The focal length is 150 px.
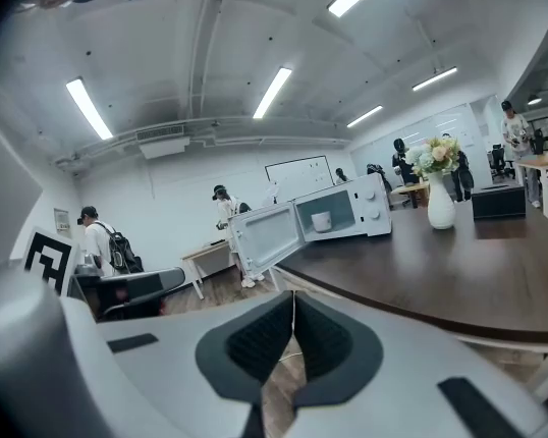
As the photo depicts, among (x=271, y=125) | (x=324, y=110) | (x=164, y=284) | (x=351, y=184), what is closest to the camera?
(x=164, y=284)

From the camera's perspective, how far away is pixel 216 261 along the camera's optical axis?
3.470m

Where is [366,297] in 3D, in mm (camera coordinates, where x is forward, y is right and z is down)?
(271, 191, 170)

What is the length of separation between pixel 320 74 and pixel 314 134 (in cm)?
195.0

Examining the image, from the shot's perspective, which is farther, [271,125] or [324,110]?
[324,110]

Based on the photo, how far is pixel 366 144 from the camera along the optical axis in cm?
461.6

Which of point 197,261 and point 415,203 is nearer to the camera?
point 415,203

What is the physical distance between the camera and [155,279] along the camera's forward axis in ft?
0.506

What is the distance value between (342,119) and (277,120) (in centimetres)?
256.2

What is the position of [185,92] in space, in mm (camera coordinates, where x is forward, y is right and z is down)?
(2121, -1634, -2217)

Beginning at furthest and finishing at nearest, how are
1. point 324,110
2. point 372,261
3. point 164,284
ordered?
point 324,110
point 372,261
point 164,284

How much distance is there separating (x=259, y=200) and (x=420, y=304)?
3974 mm

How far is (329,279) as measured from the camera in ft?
1.315

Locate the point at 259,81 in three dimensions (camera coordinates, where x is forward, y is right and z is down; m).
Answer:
(2.700, -0.405, -2.963)

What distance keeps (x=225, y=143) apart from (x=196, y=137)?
0.685 m

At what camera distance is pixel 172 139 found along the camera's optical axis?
2.694 m

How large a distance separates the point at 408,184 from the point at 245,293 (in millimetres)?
3268

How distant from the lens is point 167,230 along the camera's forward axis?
320.8 centimetres

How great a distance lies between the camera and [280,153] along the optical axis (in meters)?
4.378

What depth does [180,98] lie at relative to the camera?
7.257ft

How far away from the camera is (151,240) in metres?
3.041

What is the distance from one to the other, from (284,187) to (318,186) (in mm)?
660

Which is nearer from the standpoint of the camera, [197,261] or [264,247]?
[264,247]
